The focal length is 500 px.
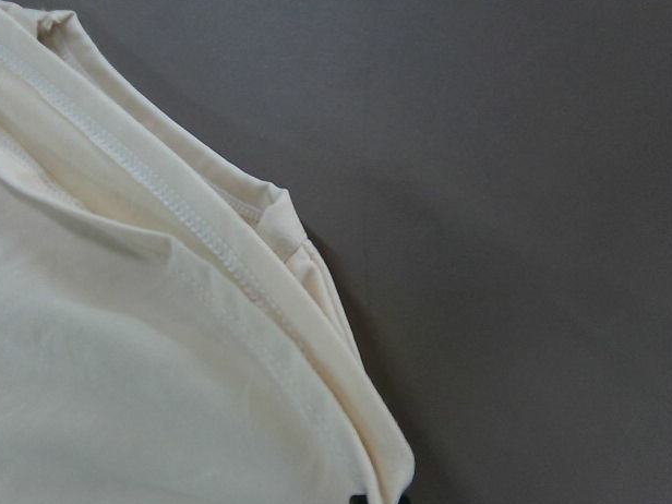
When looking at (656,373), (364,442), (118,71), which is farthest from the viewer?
(118,71)

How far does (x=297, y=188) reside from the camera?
0.22 metres

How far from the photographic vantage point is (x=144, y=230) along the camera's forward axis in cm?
19.9

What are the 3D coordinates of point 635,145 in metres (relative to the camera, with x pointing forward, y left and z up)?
(0.196, -0.116, 0.041)

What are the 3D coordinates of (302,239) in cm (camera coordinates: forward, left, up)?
(21.0, 1.4, 0.5)

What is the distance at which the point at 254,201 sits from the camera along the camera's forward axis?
0.696 feet

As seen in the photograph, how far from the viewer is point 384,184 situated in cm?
21.3

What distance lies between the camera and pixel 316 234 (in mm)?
218

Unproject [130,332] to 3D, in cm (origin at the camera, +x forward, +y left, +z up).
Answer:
(19.9, 8.1, -3.2)

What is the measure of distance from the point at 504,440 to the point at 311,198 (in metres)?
0.13

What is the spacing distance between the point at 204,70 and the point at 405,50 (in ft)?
0.30

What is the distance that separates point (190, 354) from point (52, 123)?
0.371 ft

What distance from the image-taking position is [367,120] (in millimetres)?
215

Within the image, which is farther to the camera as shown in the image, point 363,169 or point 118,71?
point 118,71

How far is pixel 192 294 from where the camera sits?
7.61 inches

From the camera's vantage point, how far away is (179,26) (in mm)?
231

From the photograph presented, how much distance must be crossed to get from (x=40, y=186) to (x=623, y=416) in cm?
25.4

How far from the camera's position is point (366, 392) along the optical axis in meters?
0.17

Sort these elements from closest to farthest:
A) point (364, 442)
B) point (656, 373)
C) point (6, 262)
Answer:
point (364, 442) < point (656, 373) < point (6, 262)

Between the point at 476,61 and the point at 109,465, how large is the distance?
22.0 centimetres

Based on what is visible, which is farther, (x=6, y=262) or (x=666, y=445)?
(x=6, y=262)

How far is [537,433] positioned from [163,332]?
153mm

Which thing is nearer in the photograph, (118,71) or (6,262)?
(6,262)
